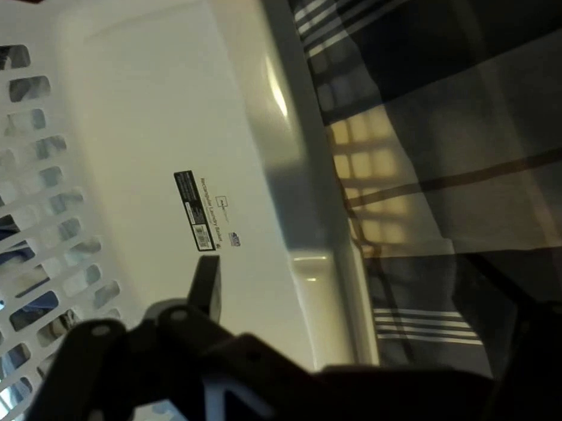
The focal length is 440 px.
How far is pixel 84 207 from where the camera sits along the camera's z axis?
549 mm

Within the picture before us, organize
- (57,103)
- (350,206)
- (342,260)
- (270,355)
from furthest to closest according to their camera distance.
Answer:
(57,103) > (350,206) > (342,260) > (270,355)

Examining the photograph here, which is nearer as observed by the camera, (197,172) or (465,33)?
(465,33)

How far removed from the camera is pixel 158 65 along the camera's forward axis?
1.487 feet

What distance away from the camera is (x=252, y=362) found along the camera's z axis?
0.293 ft

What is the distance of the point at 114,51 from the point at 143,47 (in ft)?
0.135

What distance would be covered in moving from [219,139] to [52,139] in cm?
22.1

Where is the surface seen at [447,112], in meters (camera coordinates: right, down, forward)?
(0.125, -0.074, 0.340)

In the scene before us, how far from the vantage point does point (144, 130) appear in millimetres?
494

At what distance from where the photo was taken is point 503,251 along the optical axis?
37.4 centimetres

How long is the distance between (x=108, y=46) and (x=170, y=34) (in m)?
0.086

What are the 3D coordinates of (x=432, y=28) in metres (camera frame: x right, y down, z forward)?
(0.107, -0.129, 0.318)

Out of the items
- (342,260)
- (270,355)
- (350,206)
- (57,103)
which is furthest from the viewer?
(57,103)

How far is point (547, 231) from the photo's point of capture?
347 millimetres

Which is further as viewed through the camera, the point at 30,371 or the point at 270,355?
the point at 30,371

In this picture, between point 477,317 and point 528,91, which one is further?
point 528,91

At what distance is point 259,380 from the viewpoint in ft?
0.275

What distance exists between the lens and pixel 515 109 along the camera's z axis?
0.315 m

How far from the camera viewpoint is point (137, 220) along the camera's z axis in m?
0.552

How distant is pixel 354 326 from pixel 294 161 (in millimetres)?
82

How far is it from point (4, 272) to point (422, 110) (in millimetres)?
450

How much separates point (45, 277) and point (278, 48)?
473 millimetres

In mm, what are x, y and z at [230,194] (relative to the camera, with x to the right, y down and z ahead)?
(-56, -17, 479)
